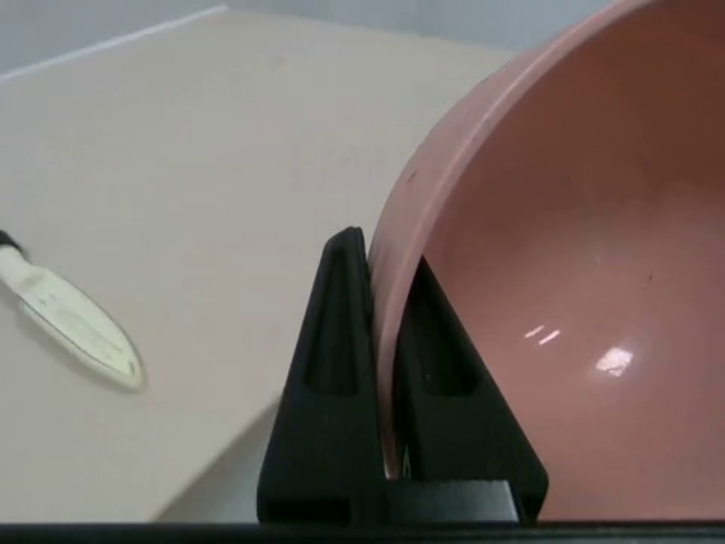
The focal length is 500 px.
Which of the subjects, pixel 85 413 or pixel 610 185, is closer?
pixel 610 185

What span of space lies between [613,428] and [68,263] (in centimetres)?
31.4

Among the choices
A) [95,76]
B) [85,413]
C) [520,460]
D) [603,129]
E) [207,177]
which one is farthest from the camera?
[95,76]

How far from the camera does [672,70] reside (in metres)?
0.13

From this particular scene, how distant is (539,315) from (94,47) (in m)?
0.72

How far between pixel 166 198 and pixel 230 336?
169 mm

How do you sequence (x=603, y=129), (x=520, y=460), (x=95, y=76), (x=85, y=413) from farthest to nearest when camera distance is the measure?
(x=95, y=76), (x=85, y=413), (x=603, y=129), (x=520, y=460)

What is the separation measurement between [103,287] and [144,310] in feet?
0.13

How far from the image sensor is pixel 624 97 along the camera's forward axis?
13.2cm

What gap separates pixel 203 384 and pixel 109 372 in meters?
0.05

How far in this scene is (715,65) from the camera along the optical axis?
0.13m

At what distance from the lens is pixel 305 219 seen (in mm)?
331

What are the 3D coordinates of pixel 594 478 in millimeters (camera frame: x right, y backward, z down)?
(70, -151, 62)

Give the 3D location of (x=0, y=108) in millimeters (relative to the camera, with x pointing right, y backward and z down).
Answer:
(-388, -508, -176)

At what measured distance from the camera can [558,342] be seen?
0.16m

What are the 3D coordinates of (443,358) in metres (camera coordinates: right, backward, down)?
(0.014, -0.085, 0.015)

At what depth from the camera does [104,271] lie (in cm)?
30.0

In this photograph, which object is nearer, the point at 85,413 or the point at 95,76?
the point at 85,413

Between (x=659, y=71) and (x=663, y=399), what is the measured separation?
99 mm

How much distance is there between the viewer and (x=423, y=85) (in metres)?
0.53

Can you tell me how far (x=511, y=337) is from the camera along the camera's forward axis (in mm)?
158

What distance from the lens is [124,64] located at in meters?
0.60

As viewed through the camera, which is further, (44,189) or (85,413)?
(44,189)
